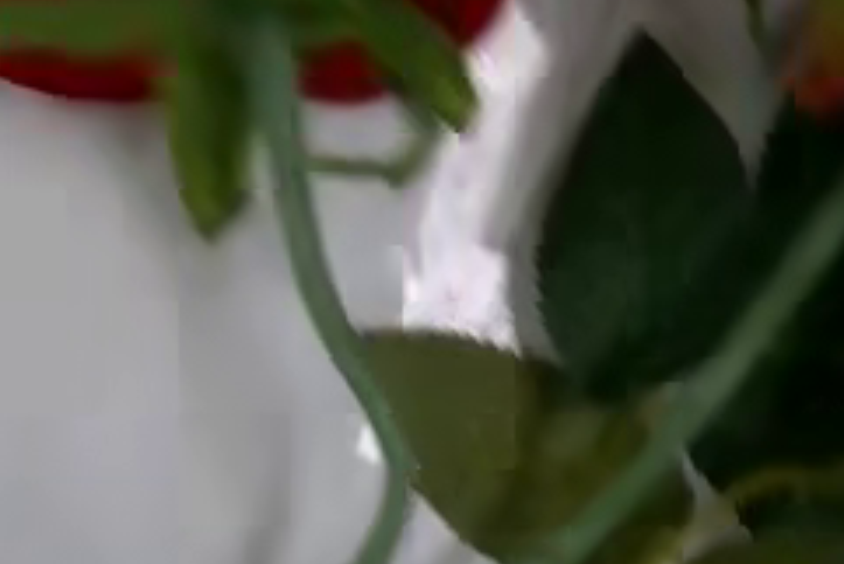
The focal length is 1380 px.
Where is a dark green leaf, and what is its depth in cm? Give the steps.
Pixel: (642, 246)
Endpoints: (579, 381), (712, 114)
Apparent size = sqrt((712 - 579)^2 + (381 - 114)^2) = 298 px
Real size ≈ 4.4 cm
Distance from the camera = focal length * real size / apparent size = 1380 * 4.4 / 298 = 20.4 cm
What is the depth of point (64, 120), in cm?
20.6
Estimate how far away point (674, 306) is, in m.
0.20
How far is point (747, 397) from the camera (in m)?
0.21
